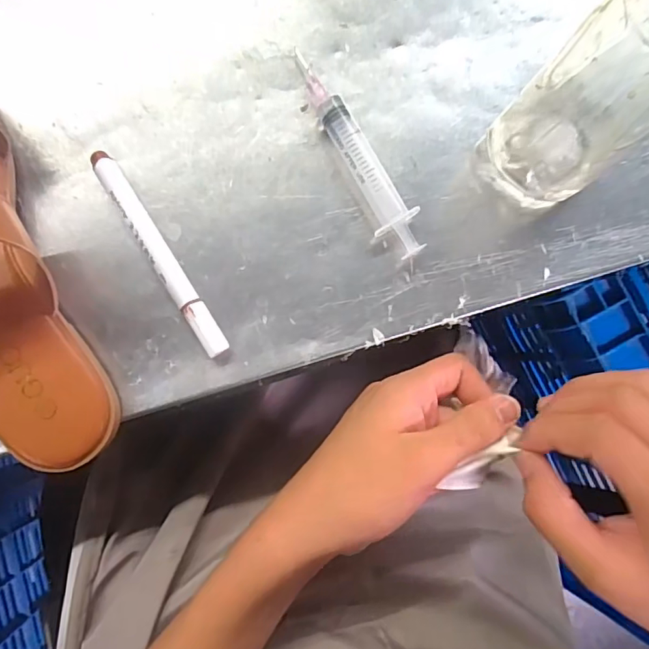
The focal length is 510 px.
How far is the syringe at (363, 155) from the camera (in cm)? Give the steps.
Edges: (297, 48), (403, 260)
Real size parallel to the image plane ≈ 13.3 cm
Apparent size = √((403 − 297)² + (260 − 48)²) = 237 px
Depth = focal length × real size / apparent size = 510 × 13.3 / 237 = 28.6 cm
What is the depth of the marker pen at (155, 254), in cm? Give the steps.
Edges: (96, 152), (221, 355)
Real size parallel to the image plane ≈ 12.9 cm
Apparent size = √((221 − 96)² + (355 − 152)²) = 238 px
Depth = focal length × real size / apparent size = 510 × 12.9 / 238 = 27.6 cm
